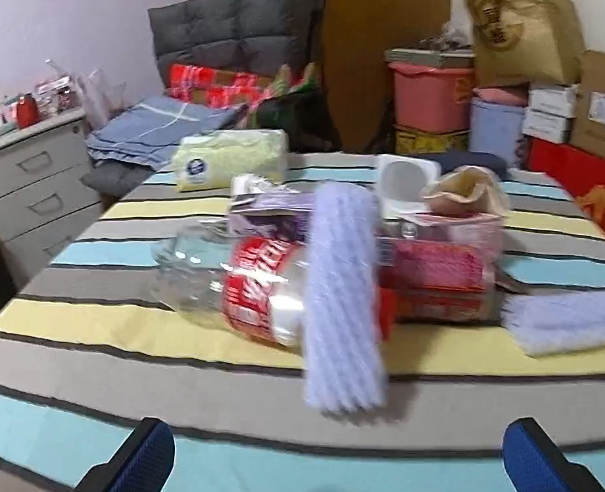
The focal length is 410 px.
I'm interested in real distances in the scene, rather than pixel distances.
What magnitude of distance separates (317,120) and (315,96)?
0.347 feet

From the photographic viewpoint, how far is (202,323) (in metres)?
0.257

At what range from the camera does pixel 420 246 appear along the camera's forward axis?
9.34 inches

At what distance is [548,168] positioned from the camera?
908 mm

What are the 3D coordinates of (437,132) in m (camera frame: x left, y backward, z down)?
(-0.380, -1.096, -0.338)

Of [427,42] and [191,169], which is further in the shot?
[427,42]

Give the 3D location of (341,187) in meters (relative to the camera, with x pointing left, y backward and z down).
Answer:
(-0.019, -0.203, -0.030)

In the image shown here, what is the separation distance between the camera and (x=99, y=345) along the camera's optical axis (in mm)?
243

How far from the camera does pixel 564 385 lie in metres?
0.189

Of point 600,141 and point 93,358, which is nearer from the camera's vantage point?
point 93,358

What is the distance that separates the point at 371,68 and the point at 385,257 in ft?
3.439

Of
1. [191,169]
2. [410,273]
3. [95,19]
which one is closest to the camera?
[410,273]

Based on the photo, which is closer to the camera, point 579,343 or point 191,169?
point 579,343

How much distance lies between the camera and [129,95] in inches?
54.75

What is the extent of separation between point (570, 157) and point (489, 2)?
17.59 inches

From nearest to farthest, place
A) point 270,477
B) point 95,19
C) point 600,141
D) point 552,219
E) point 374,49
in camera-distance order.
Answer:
point 270,477 < point 552,219 < point 600,141 < point 374,49 < point 95,19

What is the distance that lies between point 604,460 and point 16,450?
32.0 cm

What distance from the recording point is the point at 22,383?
0.212m

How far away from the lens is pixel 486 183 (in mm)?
287

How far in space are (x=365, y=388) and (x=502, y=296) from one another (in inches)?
5.99

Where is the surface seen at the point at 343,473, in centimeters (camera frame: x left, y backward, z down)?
(-1.7, -15.8, 10.0)

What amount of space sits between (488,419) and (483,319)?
0.282 feet

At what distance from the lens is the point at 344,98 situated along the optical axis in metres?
1.119
